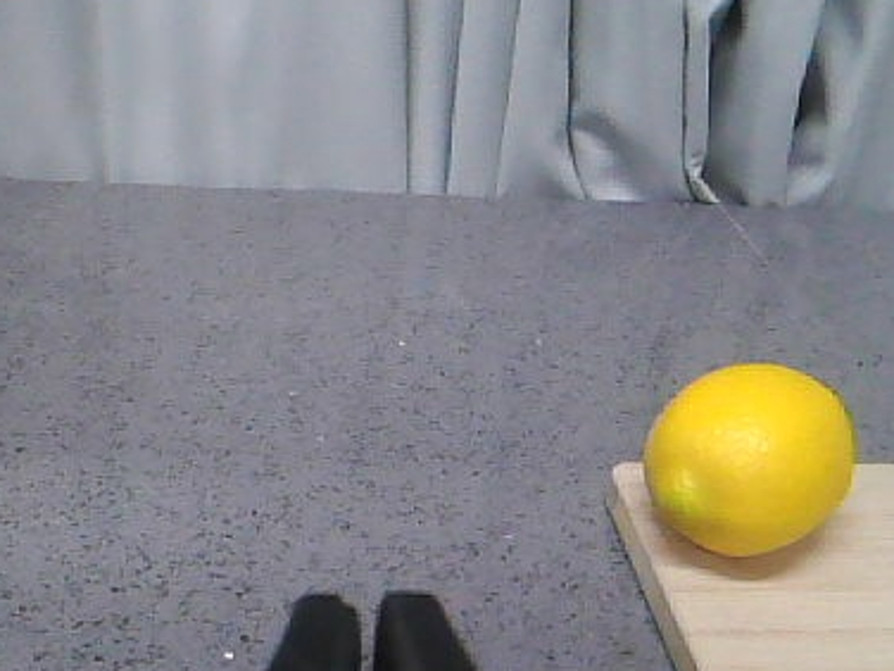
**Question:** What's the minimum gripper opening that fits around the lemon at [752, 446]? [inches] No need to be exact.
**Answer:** 3in.

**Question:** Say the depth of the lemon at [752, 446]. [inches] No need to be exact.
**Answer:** 16in.

